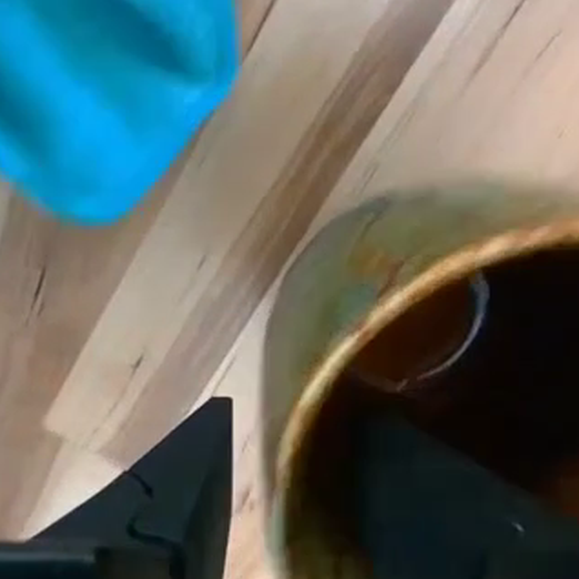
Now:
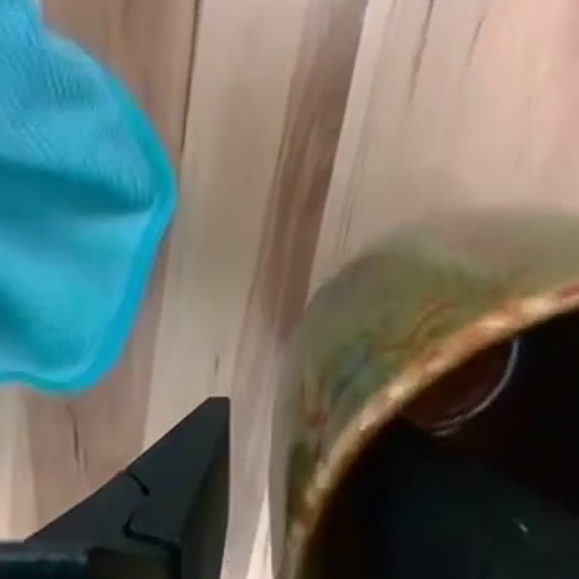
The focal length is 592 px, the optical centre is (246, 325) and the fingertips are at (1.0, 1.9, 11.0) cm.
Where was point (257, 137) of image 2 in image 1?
[319, 72]
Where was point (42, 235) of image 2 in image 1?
[98, 65]
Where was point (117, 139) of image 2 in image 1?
[204, 4]
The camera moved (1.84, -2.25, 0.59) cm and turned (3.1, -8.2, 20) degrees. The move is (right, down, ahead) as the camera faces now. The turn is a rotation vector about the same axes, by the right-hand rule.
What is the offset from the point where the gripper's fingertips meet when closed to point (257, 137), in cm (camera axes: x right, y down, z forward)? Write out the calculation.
Same point in image 1: (319, 72)
Lens distortion: small
With the camera's turn undone = (319, 72) rotated by (-3.1, 8.2, -20) degrees = (316, 80)
Disparity in x = 316 − 257 = 59 px
Pixels from centre = 316 − 246 = 70 px
Depth = (focal length × move right − pixels from centre × move ahead) / disparity = (592 × 1.84 − 70 × 0.59) / 59 = (1089.28 − 41.3) / 59 = 1047.98 / 59 = 17.8 cm
Right of the camera = (x − centre x) × depth / focal length = (257 − 246) × 17.8 / 592 = 0.3 cm
Down from the camera = (y − centre y) × depth / focal length = (137 − 325) × 17.8 / 592 = -5.7 cm
Offset = (right, down, depth) − fingertips = (0.3, -5.7, 17.8) − (1.0, 1.9, 11.0) = (-0.7, -7.6, 6.8) cm
Between the fingers? no
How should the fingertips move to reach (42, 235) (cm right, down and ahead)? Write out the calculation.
Same point in image 1: (98, 65)
Lens distortion: small
With the camera's turn undone = (98, 65) rotated by (-3.1, 8.2, -20) degrees = (116, 158)
Disparity in y = 158 − 235 = -77 px
Pixels from centre = 158 − 325 = -167 px
Depth = (focal length × move down − pixels from centre × move ahead) / disparity = (592 × (-2.25) − (-167) × 0.59) / (-77) = (-1332 − (-98.53)) / (-77) = -1233.47 / (-77) = 16.0 cm
Right of the camera = (x − centre x) × depth / focal length = (42 − 246) × 16.0 / 592 = -5.5 cm
Down from the camera = (y − centre y) × depth / focal length = (235 − 325) × 16.0 / 592 = -2.4 cm
Offset = (right, down, depth) − fingertips = (-5.5, -2.4, 16.0) − (1.0, 1.9, 11.0) = (-6.5, -4.3, 5.0) cm
Between the fingers? no
